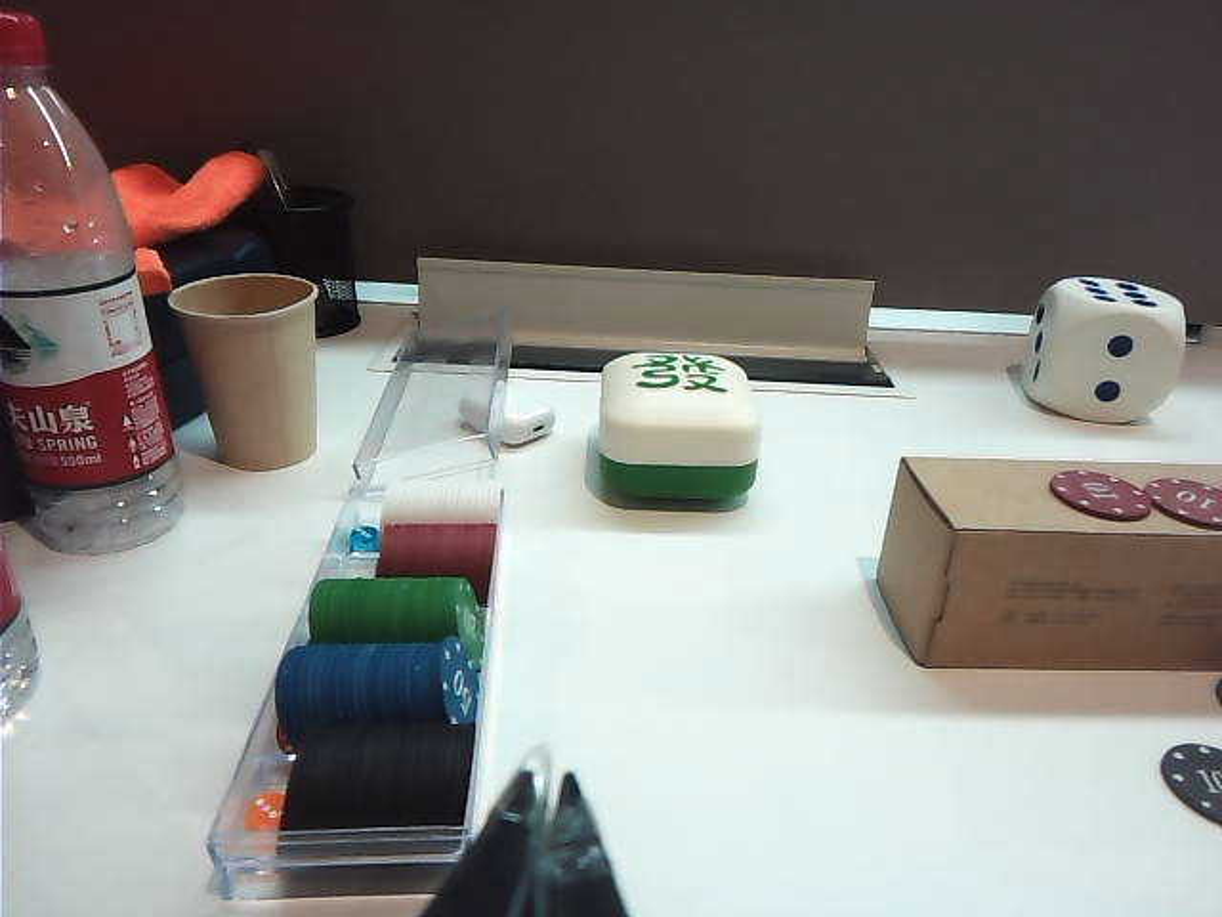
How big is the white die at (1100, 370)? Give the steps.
Actual size ≈ 9.8 cm
Edges: (1092, 419), (1117, 282)
Size in pixels = sqrt((1117 - 1092)^2 + (419 - 282)^2) = 139 px
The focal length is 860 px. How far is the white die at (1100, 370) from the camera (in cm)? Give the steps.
Distance from the camera = focal length * actual size / size in pixels = 860 * 9.8 / 139 = 60.6 cm
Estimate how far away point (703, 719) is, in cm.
33.1
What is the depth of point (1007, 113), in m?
0.667
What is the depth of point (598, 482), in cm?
49.3
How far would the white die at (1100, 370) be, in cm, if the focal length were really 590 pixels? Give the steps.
Distance from the camera = focal length * actual size / size in pixels = 590 * 9.8 / 139 = 41.6 cm
